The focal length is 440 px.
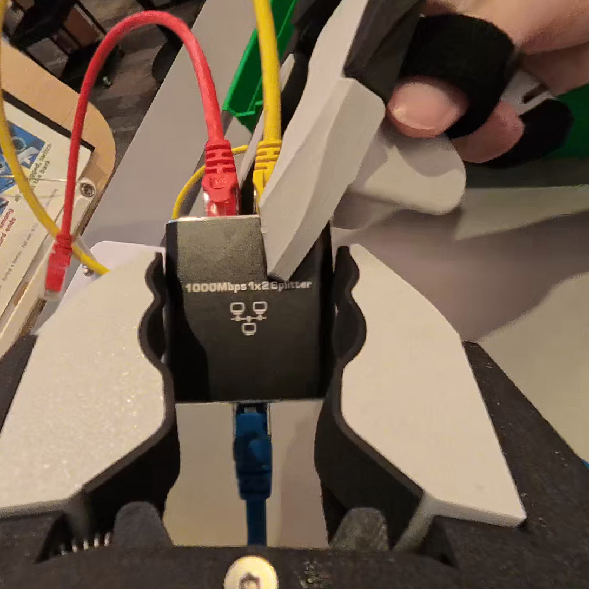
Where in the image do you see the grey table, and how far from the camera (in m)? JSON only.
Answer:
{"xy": [580, 379], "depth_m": 0.278}

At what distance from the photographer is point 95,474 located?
0.063 meters

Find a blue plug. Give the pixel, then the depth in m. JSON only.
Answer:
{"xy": [251, 452], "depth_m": 0.130}

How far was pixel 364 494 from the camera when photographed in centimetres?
7.2

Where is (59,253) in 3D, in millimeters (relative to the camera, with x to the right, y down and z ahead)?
(-139, -25, 240)

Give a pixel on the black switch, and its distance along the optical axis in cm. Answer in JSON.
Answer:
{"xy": [243, 345], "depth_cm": 12.7}

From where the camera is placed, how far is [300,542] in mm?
301

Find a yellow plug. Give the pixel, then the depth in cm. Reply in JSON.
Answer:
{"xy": [265, 160], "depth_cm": 13.5}

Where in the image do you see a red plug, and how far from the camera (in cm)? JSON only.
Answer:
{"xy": [220, 177], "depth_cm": 13.3}

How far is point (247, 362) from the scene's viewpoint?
12.7cm

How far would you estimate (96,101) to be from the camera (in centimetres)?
230.9

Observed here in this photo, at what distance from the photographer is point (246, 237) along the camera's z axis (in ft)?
0.420

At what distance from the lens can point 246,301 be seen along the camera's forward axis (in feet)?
0.418

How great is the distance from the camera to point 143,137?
60.0 centimetres

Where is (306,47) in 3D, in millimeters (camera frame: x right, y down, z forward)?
(3, -96, 165)
